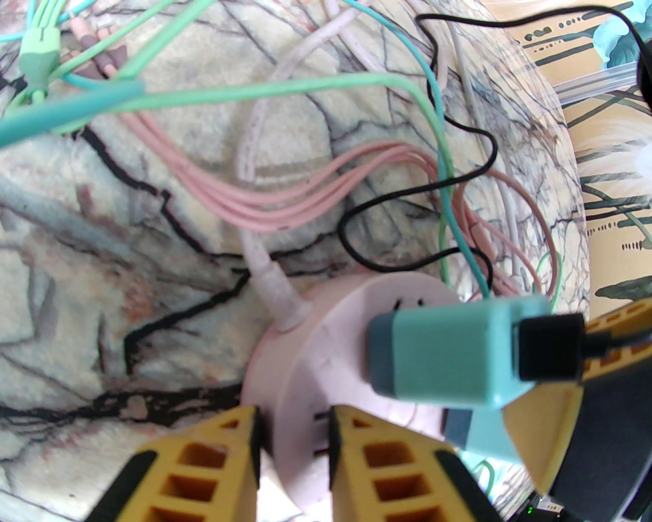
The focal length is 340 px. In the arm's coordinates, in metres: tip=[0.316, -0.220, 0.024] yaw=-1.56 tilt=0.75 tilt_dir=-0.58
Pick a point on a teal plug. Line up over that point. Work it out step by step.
Teal plug: pixel (447, 351)
Going straight down, the gripper lands at: (278, 408)
Offset right in the picture ≈ 0.024 m
Offset up in the picture ≈ 0.019 m
Picture right, in the arm's axes = (cos(yaw), sin(yaw)) = (cos(-1.56), sin(-1.56)) = (0.011, -1.000)
Picture up, in the arm's axes = (-sin(yaw), cos(yaw)) = (1.000, 0.011)
Move = offset right · picture right + offset up · picture up = 0.024 · (0.011, -1.000) + 0.019 · (1.000, 0.011) = (0.019, -0.024) m
New position = tip + move = (0.316, -0.220) + (0.019, -0.024) = (0.335, -0.244) m
Length of the move = √(0.019² + (-0.024)²) = 0.031 m
Lined up before moving (within 0.02 m)? 0.031 ≥ 0.02, so no
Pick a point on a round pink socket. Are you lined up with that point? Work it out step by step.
Round pink socket: pixel (316, 357)
Going straight down, the gripper lands at: (278, 408)
Offset right in the picture ≈ 0.007 m
Offset up in the picture ≈ 0.017 m
Picture right, in the arm's axes = (cos(yaw), sin(yaw)) = (cos(-1.56), sin(-1.56)) = (0.011, -1.000)
Picture up, in the arm's axes = (-sin(yaw), cos(yaw)) = (1.000, 0.011)
Move = offset right · picture right + offset up · picture up = 0.007 · (0.011, -1.000) + 0.017 · (1.000, 0.011) = (0.017, -0.007) m
New position = tip + move = (0.316, -0.220) + (0.017, -0.007) = (0.333, -0.227) m
Length of the move = √(0.017² + (-0.007)²) = 0.018 m
Lined up (within 0.02 m)? 0.018 < 0.02, so yes
